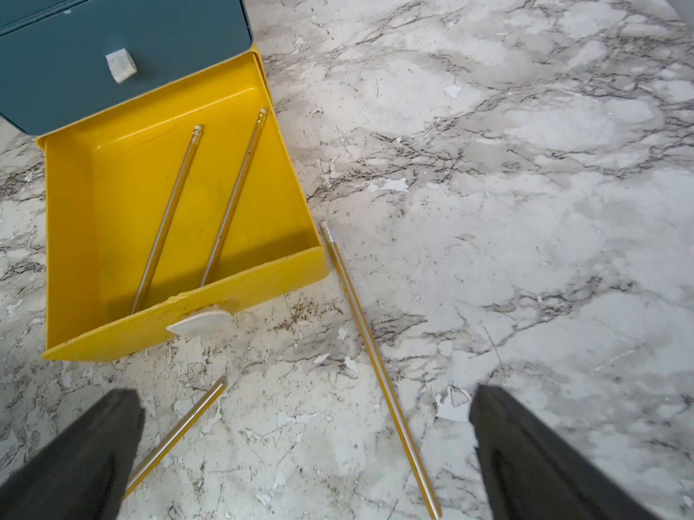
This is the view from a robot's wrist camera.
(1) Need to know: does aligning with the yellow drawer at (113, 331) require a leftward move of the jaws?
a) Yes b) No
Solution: a) Yes
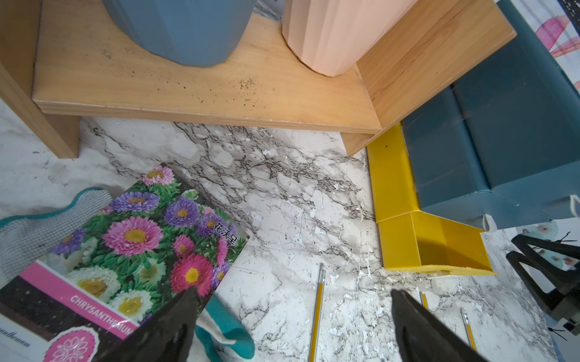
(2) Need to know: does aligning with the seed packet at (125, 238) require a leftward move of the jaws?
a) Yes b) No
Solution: a) Yes
